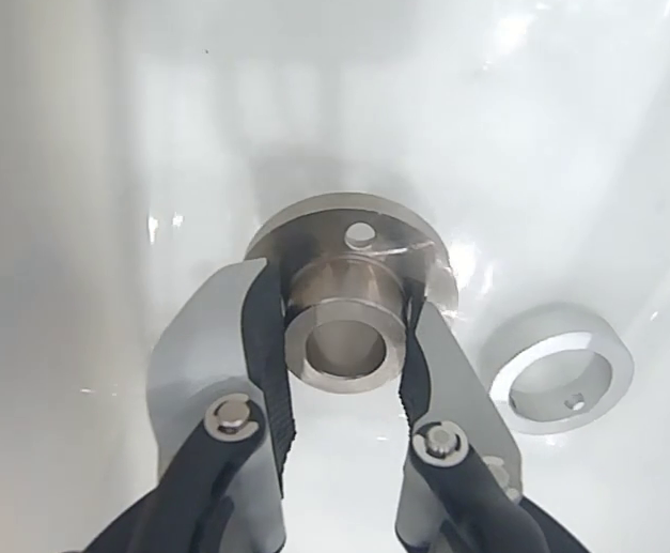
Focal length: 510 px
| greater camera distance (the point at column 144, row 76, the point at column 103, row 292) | The point at column 103, row 292. |
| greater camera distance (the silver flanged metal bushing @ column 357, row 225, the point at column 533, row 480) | The point at column 533, row 480. |
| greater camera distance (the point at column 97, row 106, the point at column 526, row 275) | The point at column 526, row 275. |
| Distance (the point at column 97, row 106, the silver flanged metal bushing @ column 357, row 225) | 8 centimetres. |
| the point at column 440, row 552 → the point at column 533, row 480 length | 17 centimetres. |
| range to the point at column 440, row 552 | 8 centimetres. |
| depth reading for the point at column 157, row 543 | 7 centimetres. |
